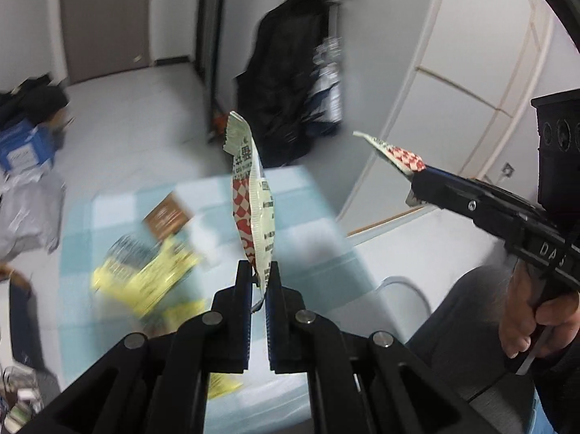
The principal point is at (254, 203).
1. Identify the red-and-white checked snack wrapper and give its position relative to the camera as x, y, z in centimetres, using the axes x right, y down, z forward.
-0.1, 0.1, 9.8
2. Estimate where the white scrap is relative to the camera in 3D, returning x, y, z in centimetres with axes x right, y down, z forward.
-6.4, 4.5, 32.5
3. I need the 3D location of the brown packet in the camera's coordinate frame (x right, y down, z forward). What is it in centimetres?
-12.0, 1.1, 33.8
